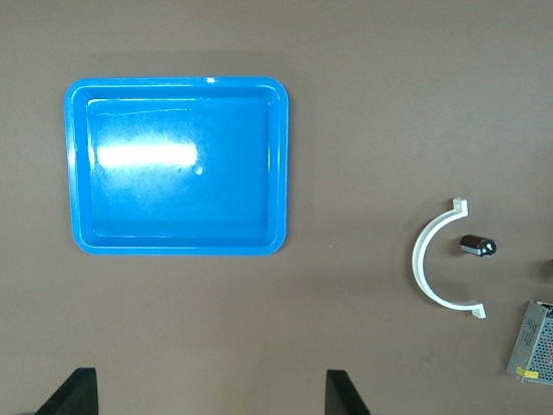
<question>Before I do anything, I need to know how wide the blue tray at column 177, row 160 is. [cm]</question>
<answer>33.3</answer>
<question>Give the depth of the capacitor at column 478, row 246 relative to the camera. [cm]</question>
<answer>58.9</answer>
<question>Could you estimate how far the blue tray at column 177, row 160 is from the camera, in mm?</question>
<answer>612</answer>
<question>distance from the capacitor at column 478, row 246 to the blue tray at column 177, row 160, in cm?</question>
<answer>48.2</answer>
